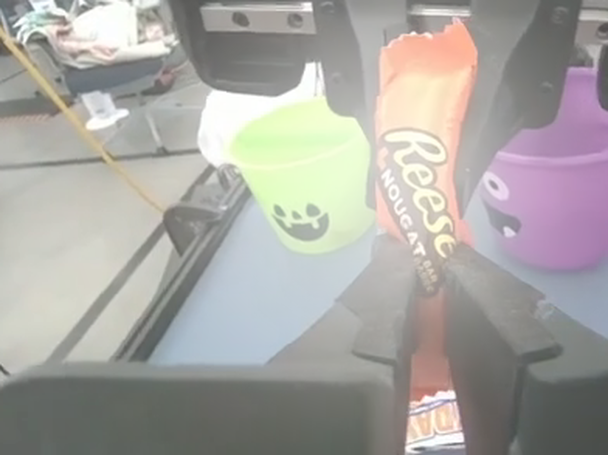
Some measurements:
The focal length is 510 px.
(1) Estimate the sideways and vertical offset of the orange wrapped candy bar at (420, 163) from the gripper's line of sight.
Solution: 0.001 m to the left and 0.024 m up
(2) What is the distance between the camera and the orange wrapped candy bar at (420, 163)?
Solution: around 0.103 m
